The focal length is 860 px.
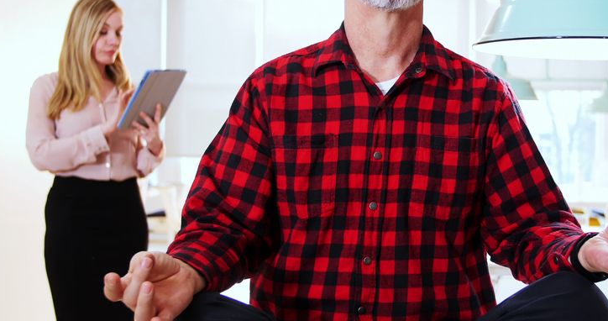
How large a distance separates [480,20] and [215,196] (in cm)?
797

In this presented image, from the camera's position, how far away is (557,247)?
140cm

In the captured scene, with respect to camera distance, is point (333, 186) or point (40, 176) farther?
point (40, 176)

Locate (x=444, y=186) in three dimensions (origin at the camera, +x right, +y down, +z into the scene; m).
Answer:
(0.27, 0.05, 1.61)

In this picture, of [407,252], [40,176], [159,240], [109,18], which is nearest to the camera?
[407,252]

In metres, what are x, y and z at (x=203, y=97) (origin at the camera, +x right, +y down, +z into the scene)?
(-1.11, -0.70, 9.56)

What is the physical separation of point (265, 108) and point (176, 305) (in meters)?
0.53

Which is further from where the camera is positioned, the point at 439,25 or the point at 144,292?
the point at 439,25

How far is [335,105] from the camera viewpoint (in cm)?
167

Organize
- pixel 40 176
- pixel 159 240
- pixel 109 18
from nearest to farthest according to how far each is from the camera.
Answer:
1. pixel 109 18
2. pixel 40 176
3. pixel 159 240

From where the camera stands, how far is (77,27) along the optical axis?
10.1 ft

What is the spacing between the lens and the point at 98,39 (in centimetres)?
310

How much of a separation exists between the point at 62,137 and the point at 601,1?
2180 mm

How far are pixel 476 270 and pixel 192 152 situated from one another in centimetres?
815

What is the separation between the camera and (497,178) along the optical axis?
163 centimetres

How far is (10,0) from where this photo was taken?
4122 millimetres

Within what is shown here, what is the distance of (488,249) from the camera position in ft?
5.45

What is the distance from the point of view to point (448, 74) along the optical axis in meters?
1.67

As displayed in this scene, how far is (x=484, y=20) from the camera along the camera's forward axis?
9174 millimetres

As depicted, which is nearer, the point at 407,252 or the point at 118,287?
the point at 118,287

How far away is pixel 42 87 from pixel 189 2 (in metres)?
6.64

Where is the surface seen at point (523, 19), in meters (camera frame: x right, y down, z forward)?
(0.37, -0.24, 1.42)

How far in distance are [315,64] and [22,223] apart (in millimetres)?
2939
